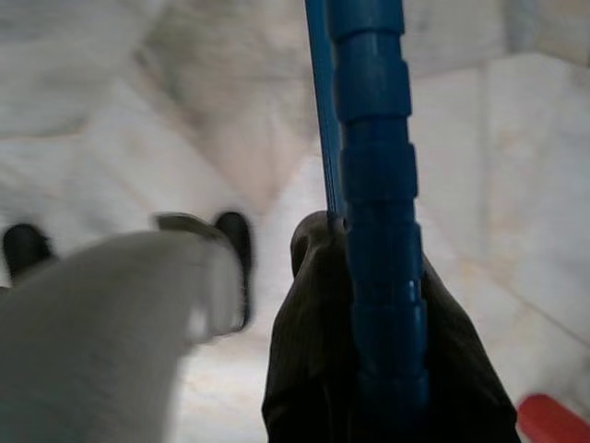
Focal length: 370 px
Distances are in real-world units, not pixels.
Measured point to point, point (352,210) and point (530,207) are 733 millimeters apart.
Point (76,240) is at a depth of 584 millimeters.
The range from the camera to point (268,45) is 593 millimeters.
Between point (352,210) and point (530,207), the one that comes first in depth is point (352,210).
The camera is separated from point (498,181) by 656 millimeters.
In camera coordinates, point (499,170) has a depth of 655 millimeters.
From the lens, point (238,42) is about 588 millimeters away.
